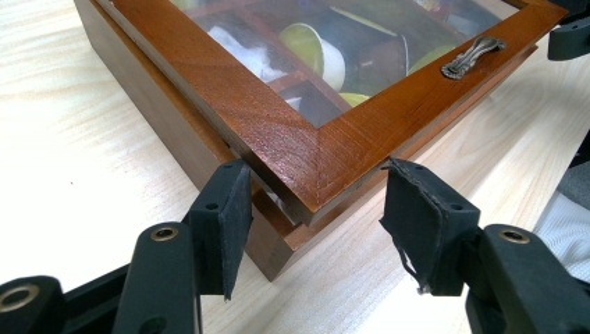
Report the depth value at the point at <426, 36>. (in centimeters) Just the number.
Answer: 19.9
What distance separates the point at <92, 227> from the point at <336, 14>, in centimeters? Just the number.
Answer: 18.3
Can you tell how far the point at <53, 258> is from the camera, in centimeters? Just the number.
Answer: 13.0
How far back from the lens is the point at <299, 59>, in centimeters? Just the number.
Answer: 16.1
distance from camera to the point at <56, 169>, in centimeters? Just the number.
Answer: 15.1
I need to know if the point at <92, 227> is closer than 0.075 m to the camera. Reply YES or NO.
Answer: NO
